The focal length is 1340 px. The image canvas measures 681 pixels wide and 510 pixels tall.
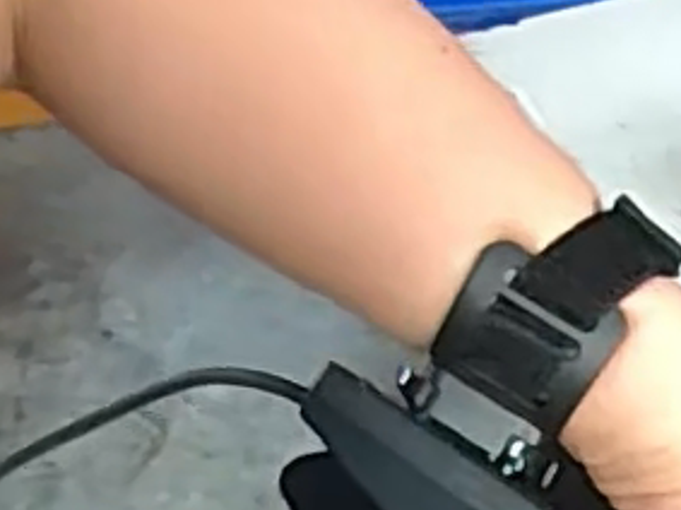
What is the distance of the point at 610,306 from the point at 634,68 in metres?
0.392

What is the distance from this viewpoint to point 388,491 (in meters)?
0.327

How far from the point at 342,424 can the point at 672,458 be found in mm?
85

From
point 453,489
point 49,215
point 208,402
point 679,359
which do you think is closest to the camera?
point 679,359

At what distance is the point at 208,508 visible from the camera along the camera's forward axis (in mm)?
526

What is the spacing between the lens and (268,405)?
0.542m

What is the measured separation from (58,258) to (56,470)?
0.106 metres

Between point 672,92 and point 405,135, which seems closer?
point 405,135

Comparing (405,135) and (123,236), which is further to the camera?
(123,236)

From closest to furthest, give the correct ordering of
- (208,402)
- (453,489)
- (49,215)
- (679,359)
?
1. (679,359)
2. (453,489)
3. (208,402)
4. (49,215)

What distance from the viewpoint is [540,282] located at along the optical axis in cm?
29.3

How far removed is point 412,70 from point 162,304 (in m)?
0.295

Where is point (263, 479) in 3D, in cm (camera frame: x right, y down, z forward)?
(-3.0, 8.8, 53.0)

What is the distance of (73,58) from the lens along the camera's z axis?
0.305 metres

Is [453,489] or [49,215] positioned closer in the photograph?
[453,489]

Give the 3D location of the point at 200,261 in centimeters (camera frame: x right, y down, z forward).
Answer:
(-6.0, 0.3, 59.1)

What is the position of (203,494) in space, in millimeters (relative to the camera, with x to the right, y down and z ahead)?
(-53, 93, 529)

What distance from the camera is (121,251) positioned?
0.601 meters

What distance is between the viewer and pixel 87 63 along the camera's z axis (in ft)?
0.994

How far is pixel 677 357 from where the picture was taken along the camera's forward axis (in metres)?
0.289

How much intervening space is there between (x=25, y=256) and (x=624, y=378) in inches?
14.63

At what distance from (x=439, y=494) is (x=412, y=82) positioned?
0.322 feet

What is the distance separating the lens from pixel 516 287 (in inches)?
11.59
